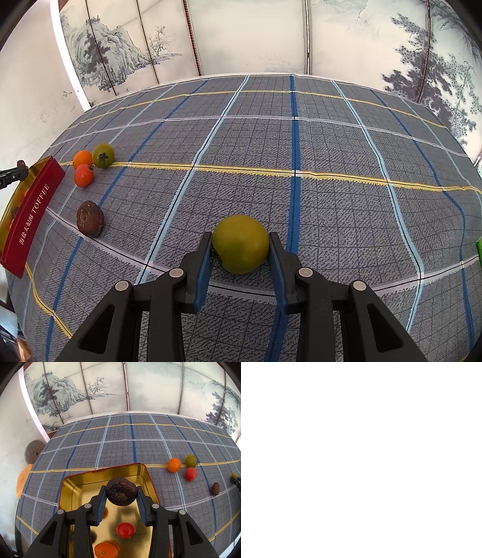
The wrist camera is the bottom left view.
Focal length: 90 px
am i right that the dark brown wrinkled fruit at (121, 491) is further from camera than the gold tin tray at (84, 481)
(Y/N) N
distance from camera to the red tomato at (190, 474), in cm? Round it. Around 18 centimeters.
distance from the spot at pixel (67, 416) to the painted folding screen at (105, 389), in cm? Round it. Estimated: 67 centimeters.
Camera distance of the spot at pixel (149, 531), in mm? Somewhere near 137 millimeters.
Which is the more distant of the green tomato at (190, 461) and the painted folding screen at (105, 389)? The painted folding screen, I'd say.
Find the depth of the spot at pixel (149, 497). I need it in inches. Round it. It's about 4 inches away.
